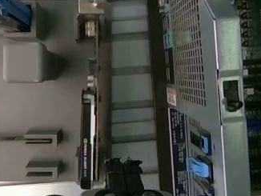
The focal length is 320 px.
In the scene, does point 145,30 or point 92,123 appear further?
point 145,30

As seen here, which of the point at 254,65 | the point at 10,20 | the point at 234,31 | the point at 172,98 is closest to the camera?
the point at 234,31

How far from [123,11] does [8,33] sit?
0.432 feet

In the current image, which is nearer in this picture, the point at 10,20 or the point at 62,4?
the point at 10,20

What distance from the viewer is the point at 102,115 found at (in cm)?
36.4

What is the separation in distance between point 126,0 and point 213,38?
0.182 m

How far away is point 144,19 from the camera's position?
14.27 inches

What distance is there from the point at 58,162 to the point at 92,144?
8.4 centimetres

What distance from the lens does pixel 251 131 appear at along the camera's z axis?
0.366 metres

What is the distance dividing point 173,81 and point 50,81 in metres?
0.138

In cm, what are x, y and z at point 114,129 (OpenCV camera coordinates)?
(-2.0, 3.6, 37.2)

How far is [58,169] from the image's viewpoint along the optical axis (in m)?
0.342

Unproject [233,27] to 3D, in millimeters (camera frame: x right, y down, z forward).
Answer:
(64, -45, 201)

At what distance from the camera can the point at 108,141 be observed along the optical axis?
0.370m

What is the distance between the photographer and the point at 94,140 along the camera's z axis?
290 mm

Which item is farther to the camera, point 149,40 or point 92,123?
point 149,40

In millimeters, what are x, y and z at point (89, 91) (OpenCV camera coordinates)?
(-39, -6, 293)

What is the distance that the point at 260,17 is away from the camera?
1.164ft

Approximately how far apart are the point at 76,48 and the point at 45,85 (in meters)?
0.056

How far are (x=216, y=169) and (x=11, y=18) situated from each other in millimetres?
201

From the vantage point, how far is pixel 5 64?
0.214 meters

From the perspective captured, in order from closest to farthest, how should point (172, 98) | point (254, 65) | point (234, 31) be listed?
point (234, 31), point (172, 98), point (254, 65)

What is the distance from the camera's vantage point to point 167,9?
0.319 meters
